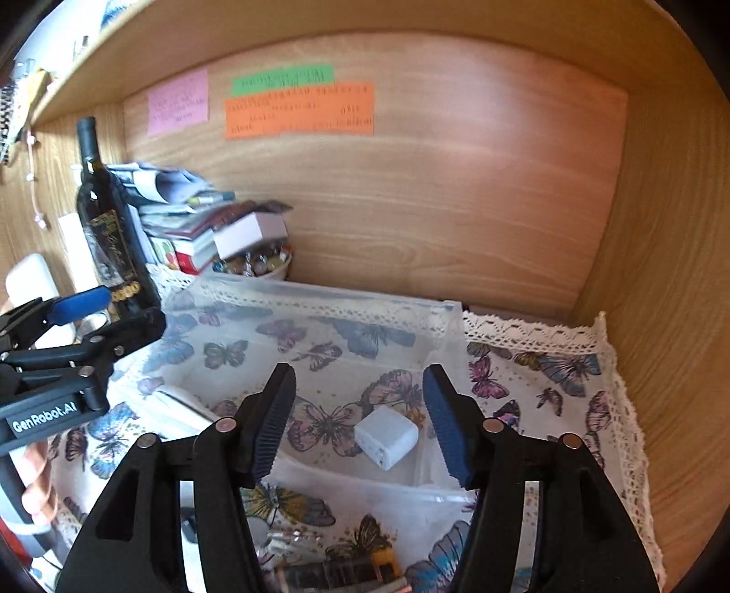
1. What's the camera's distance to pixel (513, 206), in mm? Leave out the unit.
284
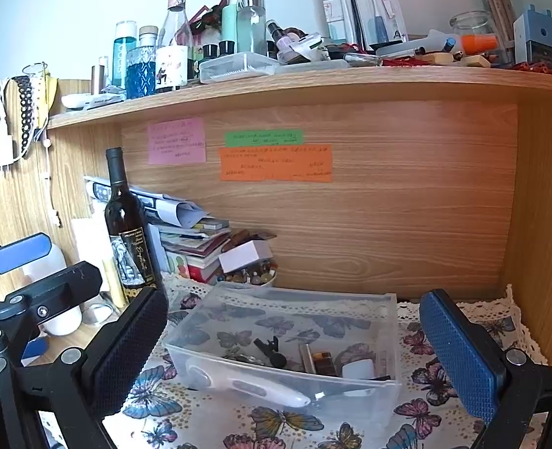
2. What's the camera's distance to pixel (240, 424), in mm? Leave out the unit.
277
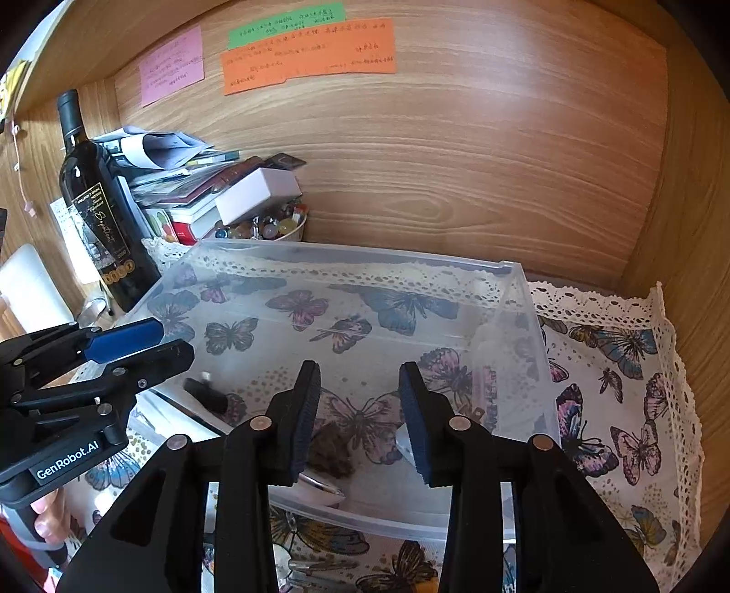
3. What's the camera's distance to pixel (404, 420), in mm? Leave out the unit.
168
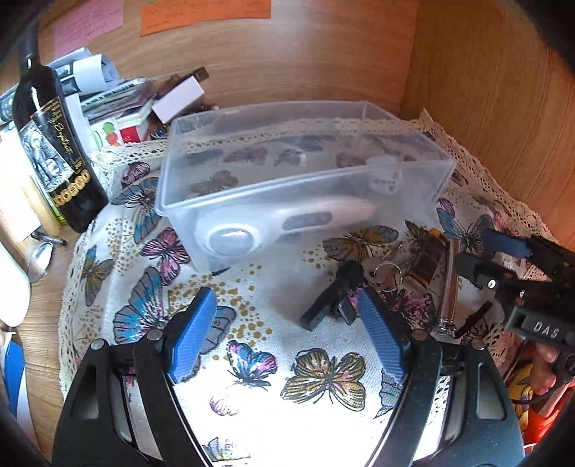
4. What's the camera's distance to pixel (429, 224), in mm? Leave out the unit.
206
